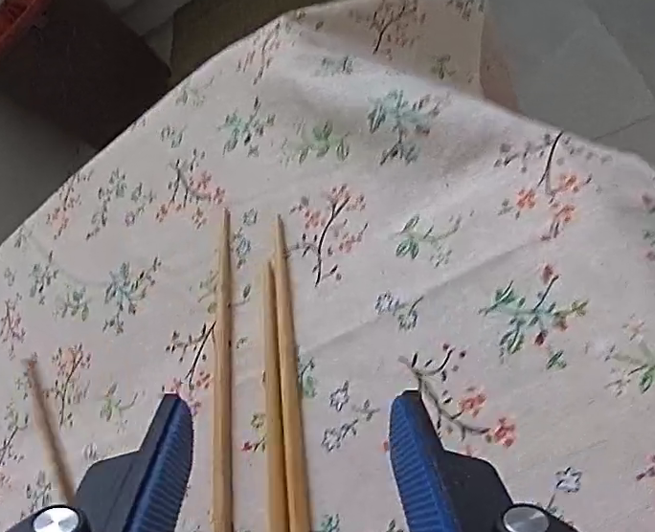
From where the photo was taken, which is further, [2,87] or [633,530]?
[2,87]

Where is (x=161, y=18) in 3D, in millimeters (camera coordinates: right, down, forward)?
(-325, -493, 1070)

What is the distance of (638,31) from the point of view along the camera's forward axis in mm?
544

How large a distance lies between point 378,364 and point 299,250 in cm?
8.2

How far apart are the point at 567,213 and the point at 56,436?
0.324 meters

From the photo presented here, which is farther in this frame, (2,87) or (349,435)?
(2,87)

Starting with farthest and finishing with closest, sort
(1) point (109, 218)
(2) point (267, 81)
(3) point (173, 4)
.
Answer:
(3) point (173, 4) → (1) point (109, 218) → (2) point (267, 81)

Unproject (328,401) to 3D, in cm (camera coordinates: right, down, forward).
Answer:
(0.1, 5.9, 25.6)

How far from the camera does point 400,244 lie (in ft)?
0.893

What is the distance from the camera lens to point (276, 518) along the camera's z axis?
23.8cm

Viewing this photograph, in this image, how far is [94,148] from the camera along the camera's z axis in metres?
0.999

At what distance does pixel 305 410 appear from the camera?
0.259 metres

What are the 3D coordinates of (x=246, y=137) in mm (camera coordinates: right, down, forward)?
(-49, -79, 354)

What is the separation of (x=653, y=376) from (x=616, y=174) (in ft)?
0.319

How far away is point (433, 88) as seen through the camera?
1.006 feet

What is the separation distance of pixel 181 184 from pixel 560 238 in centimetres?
23.6

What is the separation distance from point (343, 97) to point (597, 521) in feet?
0.807

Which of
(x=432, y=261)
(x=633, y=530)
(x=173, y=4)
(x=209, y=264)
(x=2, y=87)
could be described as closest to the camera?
(x=633, y=530)

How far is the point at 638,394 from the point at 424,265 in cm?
11.0

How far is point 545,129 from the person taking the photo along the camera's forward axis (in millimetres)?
261

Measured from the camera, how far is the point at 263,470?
25.6cm

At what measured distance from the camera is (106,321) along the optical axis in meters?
0.358
